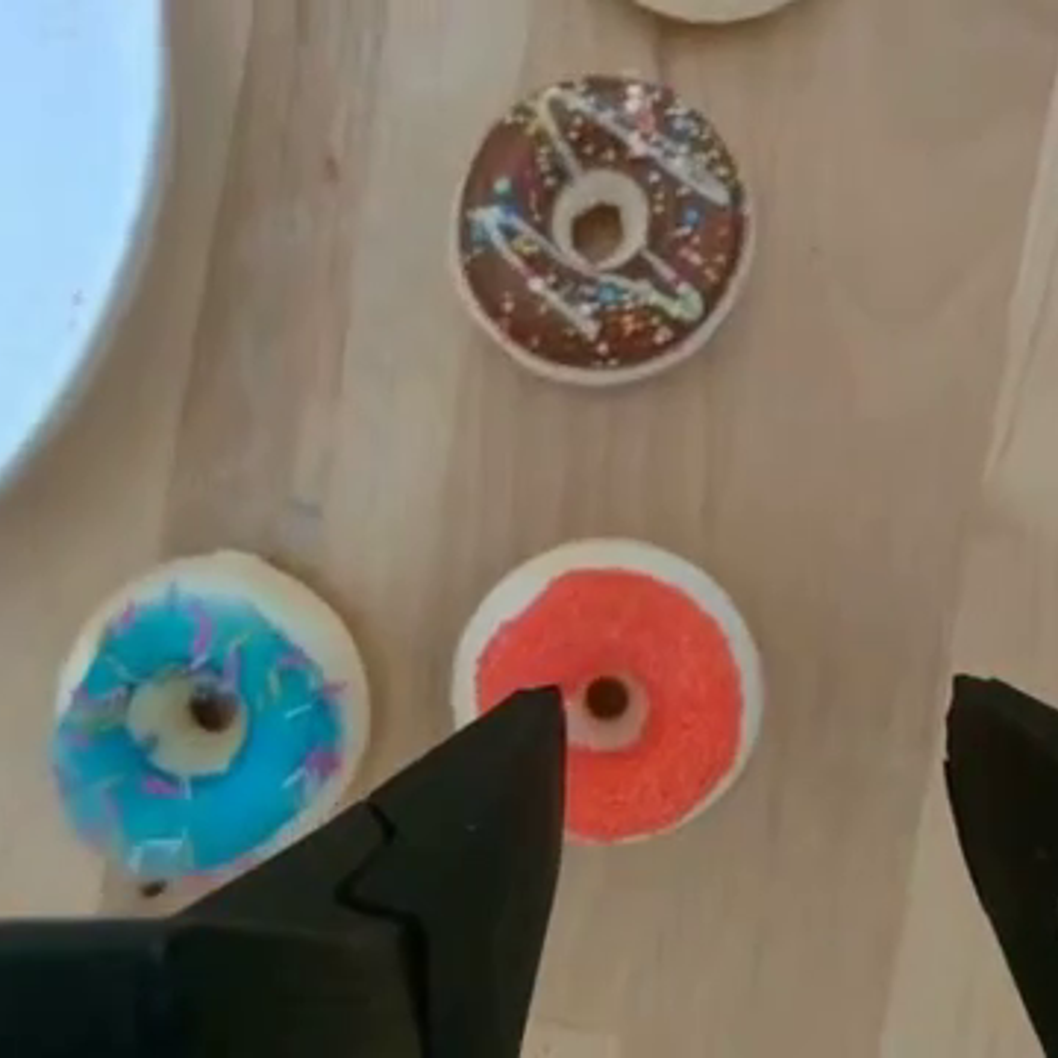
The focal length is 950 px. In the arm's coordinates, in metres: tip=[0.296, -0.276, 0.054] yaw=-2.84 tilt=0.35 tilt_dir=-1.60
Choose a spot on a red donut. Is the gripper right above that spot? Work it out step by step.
Red donut: at (615, 700)
Going straight down, the gripper lands at: (693, 654)
Offset right in the picture ≈ -0.012 m
Offset up in the picture ≈ -0.008 m
Picture right, in the arm's axes = (cos(yaw), sin(yaw)) = (cos(-2.84), sin(-2.84)) = (-0.955, -0.297)
Picture up, in the arm's axes = (-sin(yaw), cos(yaw)) = (0.297, -0.955)
Move = offset right × picture right + offset up × picture up = -0.012 × (-0.955, -0.297) + (-0.008) × (0.297, -0.955) = (0.009, 0.011) m
Target = tip + move = (0.296, -0.276) + (0.009, 0.011) = (0.305, -0.265) m
Distance to move = √(0.009² + 0.011²) = 0.014 m
Lined up (within 0.02 m)? 0.014 < 0.02, so yes
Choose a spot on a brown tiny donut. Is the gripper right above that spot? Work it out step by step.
Brown tiny donut: at (598, 230)
Going straight down, the gripper lands at: (693, 654)
Offset right in the picture ≈ -0.014 m
Offset up in the picture ≈ 0.069 m
Picture right, in the arm's axes = (cos(yaw), sin(yaw)) = (cos(-2.84), sin(-2.84)) = (-0.955, -0.297)
Picture up, in the arm's axes = (-sin(yaw), cos(yaw)) = (0.297, -0.955)
Move = offset right × picture right + offset up × picture up = -0.014 × (-0.955, -0.297) + 0.069 × (0.297, -0.955) = (0.034, -0.062) m
Target = tip + move = (0.296, -0.276) + (0.034, -0.062) = (0.330, -0.338) m
Distance to move = √(0.034² + (-0.062)²) = 0.071 m
Lined up (within 0.02 m)? 0.071 ≥ 0.02, so no
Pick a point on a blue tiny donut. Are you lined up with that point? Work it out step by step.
Blue tiny donut: at (204, 715)
Going straight down, the gripper lands at: (693, 654)
Offset right in the picture ≈ -0.080 m
Offset up in the picture ≈ -0.011 m
Picture right, in the arm's axes = (cos(yaw), sin(yaw)) = (cos(-2.84), sin(-2.84)) = (-0.955, -0.297)
Picture up, in the arm's axes = (-sin(yaw), cos(yaw)) = (0.297, -0.955)
Move = offset right × picture right + offset up × picture up = -0.080 × (-0.955, -0.297) + (-0.011) × (0.297, -0.955) = (0.073, 0.034) m
Target = tip + move = (0.296, -0.276) + (0.073, 0.034) = (0.369, -0.242) m
Distance to move = √(0.073² + 0.034²) = 0.081 m
Lined up (within 0.02 m)? 0.081 ≥ 0.02, so no
